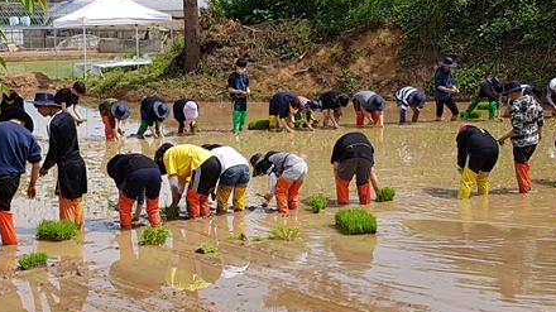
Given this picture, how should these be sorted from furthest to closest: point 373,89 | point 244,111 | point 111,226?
point 373,89, point 244,111, point 111,226

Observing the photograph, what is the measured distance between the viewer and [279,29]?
31.7m

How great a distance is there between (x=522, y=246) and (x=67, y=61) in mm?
41812

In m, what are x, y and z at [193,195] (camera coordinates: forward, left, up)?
(11.27, 1.01, -0.47)

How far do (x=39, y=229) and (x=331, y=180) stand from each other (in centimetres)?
518

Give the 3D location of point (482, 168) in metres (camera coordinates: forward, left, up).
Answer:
(12.38, -2.63, -0.16)

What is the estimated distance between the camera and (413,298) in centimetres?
775

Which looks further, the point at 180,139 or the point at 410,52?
the point at 410,52

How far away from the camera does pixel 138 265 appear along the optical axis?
29.7 ft

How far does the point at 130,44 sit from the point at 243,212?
45.5 m

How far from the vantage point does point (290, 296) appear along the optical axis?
791cm

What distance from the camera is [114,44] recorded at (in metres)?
56.5

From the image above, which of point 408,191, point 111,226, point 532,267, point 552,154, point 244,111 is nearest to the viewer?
point 532,267

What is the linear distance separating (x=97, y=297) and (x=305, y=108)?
1270 cm

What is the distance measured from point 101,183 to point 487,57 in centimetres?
1618

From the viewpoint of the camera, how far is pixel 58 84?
33637 mm

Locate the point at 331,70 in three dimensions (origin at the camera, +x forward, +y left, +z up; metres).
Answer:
(29.85, -1.68, 2.70)

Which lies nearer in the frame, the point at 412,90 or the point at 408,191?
the point at 408,191

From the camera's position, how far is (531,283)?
821 centimetres

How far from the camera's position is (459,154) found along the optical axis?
12588 millimetres

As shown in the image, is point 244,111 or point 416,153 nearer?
point 416,153

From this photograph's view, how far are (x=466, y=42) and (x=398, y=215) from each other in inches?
700

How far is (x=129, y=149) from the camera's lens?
58.7 ft
